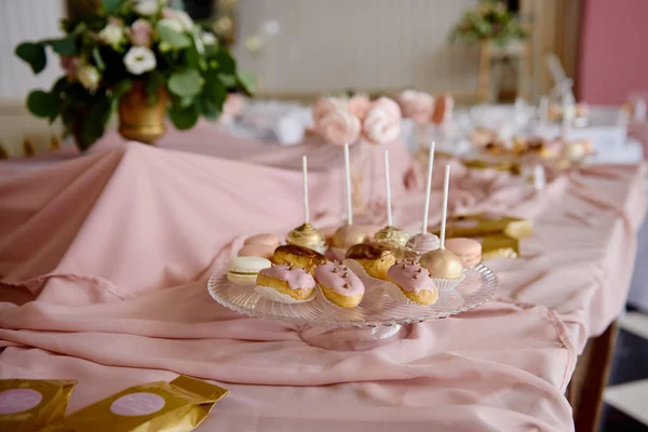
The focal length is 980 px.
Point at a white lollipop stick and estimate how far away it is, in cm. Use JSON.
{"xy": [428, 187], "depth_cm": 102.8}
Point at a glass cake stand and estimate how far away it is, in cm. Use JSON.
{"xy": [359, 318], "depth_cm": 92.6}
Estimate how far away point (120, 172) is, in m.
1.142
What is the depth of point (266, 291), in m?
0.958
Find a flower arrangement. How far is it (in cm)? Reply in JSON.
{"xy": [356, 120], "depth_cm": 134.1}
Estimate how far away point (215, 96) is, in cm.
144.0
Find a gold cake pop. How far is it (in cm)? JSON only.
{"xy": [443, 255], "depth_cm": 98.9}
